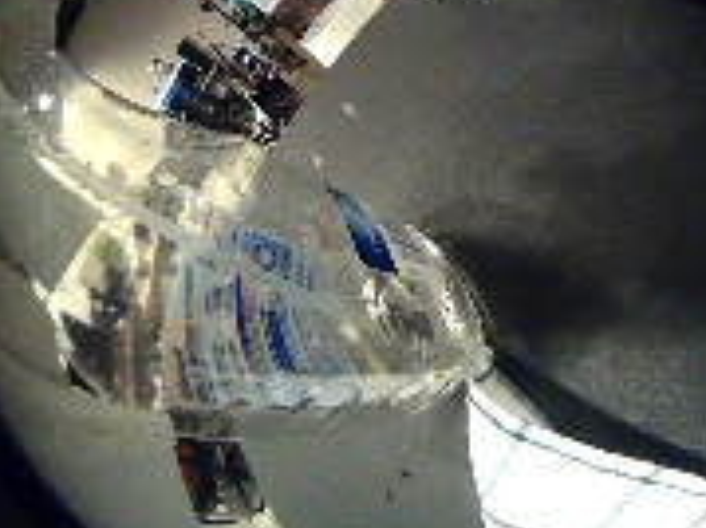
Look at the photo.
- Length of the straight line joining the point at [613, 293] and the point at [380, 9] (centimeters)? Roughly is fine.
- 47 centimeters
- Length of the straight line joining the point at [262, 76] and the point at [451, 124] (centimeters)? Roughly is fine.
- 354 centimeters
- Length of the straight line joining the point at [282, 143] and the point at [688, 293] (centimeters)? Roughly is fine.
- 47 centimeters
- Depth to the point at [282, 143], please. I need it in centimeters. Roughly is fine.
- 43 centimeters
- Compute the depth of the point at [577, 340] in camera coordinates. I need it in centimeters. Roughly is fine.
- 11 centimeters
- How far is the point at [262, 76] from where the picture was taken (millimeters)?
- 2964 millimeters
